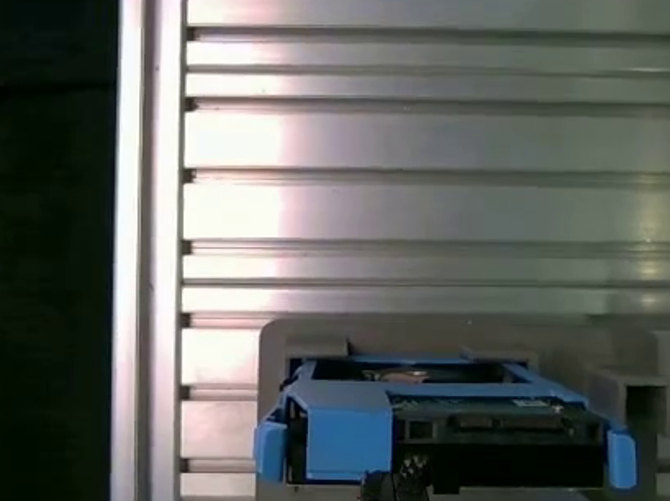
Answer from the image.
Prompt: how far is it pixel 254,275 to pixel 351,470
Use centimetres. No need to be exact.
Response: approximately 18 cm

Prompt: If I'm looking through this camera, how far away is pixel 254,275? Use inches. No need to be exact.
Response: approximately 14 in

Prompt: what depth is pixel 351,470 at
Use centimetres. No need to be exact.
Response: approximately 20 cm

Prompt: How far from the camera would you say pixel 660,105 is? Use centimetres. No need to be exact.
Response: approximately 36 cm

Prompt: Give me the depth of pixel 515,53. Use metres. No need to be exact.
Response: approximately 0.36 m

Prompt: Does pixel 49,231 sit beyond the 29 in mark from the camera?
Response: yep

